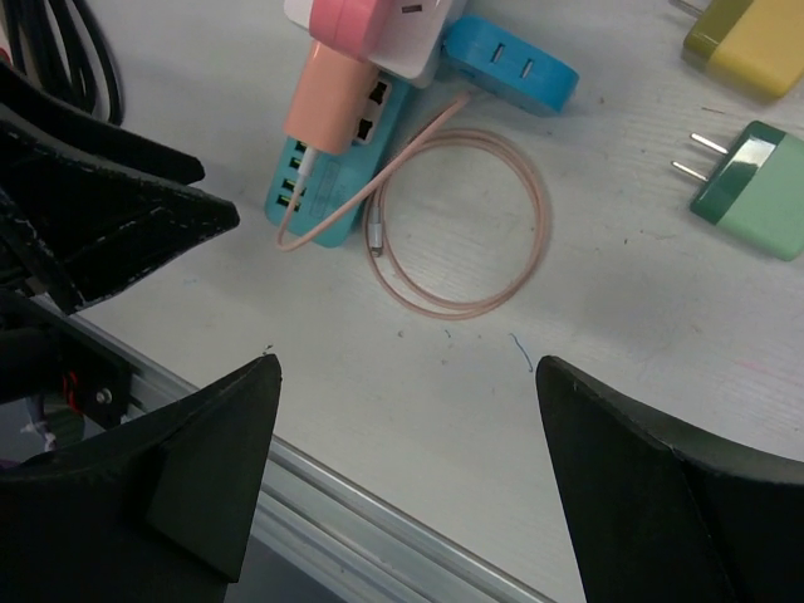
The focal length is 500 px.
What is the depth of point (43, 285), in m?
0.20
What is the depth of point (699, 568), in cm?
6.7
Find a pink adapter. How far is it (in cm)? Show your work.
Position in the image: (347, 25)
Edges: (309, 30), (382, 30)
Size in pixels = 382 - 309 = 73 px
Real size ≈ 2.8 cm
Distance from the camera = focal length × real size / size in pixels = 500 × 2.8 / 73 = 19.2 cm
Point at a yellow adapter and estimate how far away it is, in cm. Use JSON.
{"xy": [746, 43], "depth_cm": 18.7}
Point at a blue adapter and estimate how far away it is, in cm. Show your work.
Position in the image: (500, 63)
Edges: (447, 34), (567, 100)
Size in pixels = √((567 - 447)² + (100 - 34)²) = 137 px
Real size ≈ 5.4 cm
Distance from the camera = focal length × real size / size in pixels = 500 × 5.4 / 137 = 19.7 cm
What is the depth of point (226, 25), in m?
0.33
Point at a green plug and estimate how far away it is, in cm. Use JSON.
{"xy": [751, 195], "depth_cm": 19.3}
